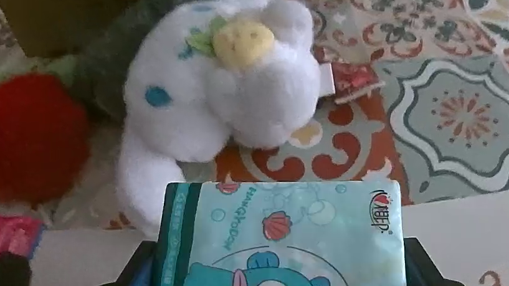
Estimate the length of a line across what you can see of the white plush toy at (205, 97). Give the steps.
Physical size: about 7.0 cm
Edges: (154, 27), (241, 145)
Size in pixels = sqrt((241 - 154)^2 + (145 - 27)^2) = 147 px
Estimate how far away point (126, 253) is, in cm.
16.9
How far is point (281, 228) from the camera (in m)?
0.101
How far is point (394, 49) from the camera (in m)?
0.238
